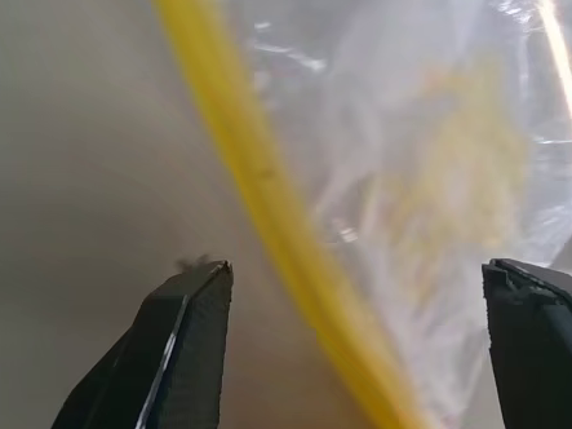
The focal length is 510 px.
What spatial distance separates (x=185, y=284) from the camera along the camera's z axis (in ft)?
0.27

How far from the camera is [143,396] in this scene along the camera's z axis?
0.06 m

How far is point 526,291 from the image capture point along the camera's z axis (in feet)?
0.26

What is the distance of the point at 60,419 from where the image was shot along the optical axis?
0.204 ft

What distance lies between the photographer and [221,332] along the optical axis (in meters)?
0.09

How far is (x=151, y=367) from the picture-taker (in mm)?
66

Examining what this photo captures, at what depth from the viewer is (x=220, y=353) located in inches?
3.44
